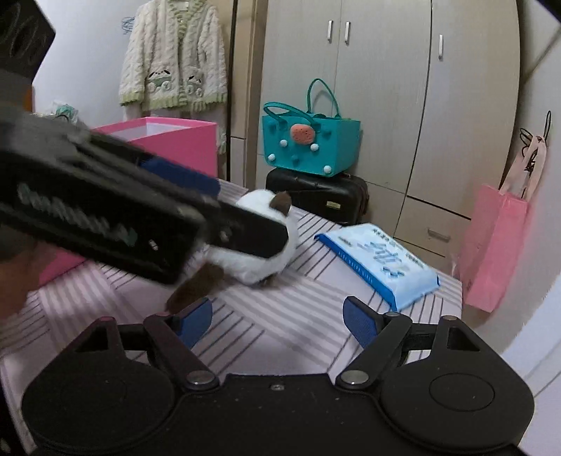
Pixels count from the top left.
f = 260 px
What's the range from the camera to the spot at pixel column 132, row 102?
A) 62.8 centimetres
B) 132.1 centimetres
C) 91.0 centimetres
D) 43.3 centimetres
C
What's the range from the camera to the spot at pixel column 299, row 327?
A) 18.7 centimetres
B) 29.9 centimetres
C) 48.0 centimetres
A
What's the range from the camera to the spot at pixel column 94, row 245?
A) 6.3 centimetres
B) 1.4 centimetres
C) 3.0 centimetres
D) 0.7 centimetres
A
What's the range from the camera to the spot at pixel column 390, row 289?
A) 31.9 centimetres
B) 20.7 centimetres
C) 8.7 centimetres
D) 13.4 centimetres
B
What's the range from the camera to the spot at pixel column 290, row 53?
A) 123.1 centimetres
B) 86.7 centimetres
B
